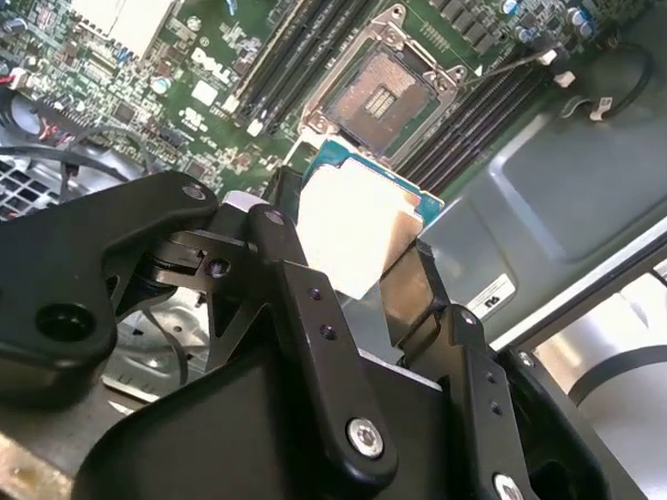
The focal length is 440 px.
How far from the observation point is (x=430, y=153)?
0.31m

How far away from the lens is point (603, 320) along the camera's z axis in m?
0.36

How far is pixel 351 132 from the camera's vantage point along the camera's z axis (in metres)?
0.30

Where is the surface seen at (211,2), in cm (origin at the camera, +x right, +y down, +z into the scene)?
(-7.3, -14.8, 25.9)

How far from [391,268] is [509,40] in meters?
0.20

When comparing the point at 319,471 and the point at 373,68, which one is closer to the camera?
the point at 319,471

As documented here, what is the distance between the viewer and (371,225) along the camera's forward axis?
14.4 cm

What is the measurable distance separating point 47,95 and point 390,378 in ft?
1.02

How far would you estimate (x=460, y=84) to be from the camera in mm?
286

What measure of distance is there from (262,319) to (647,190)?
0.672ft

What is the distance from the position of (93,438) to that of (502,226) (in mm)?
257

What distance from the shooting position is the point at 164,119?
0.30 meters

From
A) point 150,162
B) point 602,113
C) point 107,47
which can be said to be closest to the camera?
point 602,113

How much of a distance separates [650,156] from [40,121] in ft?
1.20

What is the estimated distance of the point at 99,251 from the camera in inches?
2.89

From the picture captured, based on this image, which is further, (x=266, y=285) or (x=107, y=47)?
(x=107, y=47)

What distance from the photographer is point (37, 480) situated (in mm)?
54

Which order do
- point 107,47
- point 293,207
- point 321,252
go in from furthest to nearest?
point 107,47 > point 321,252 > point 293,207

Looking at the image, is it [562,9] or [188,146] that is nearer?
[562,9]

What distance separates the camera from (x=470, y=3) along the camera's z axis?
0.848ft

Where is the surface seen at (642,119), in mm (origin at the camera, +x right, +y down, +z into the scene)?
(165, -70, 230)

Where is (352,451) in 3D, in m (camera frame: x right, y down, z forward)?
(0.003, 0.028, 0.061)

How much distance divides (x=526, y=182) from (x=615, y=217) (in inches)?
2.97
